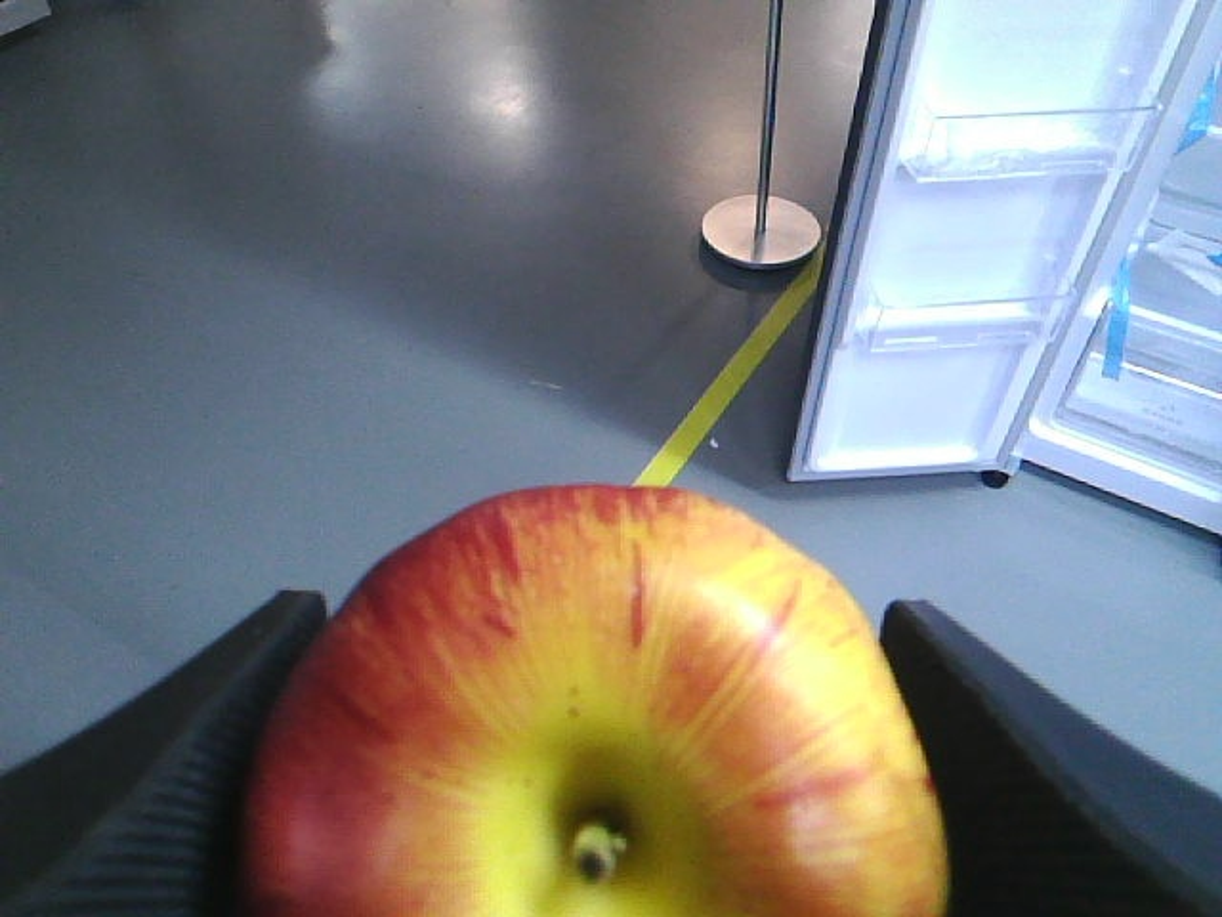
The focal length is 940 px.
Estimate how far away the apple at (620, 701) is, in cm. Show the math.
Physical size ~ 6.1 cm
Edges: (279, 701), (900, 701)
Size in pixels = 900 - 279 = 621 px
Depth = focal length * physical size / size in pixels = 940 * 6.1 / 621 = 9.2 cm
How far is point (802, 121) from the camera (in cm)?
259.4
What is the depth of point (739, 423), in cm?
177.6
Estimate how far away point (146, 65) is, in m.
2.883
